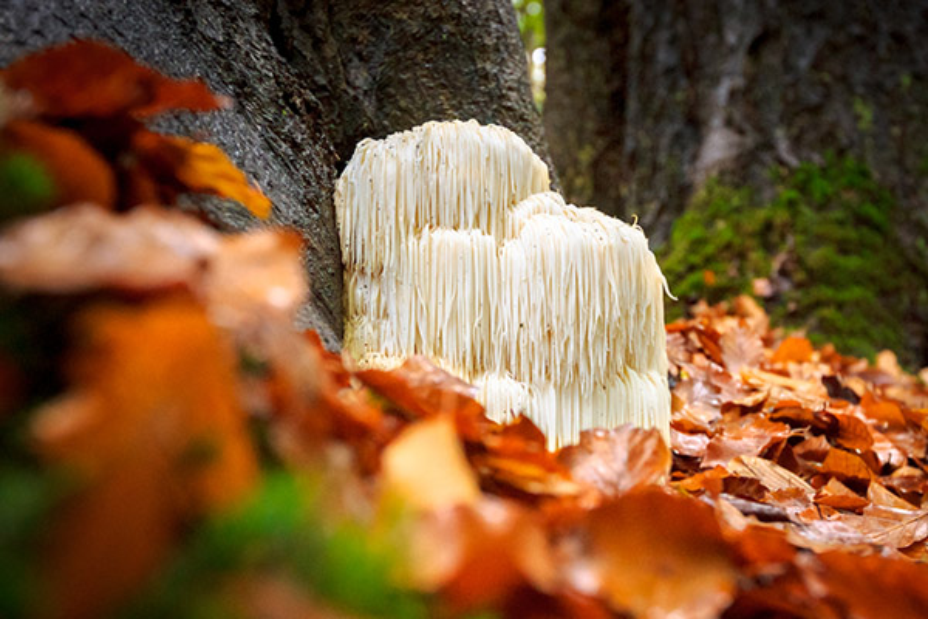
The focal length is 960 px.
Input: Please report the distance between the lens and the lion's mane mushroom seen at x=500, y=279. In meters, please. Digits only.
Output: 0.676
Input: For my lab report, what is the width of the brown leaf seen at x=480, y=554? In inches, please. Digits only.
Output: 1.7
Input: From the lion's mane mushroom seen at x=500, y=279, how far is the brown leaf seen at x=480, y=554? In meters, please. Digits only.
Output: 0.302
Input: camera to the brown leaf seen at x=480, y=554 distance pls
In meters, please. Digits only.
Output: 0.401
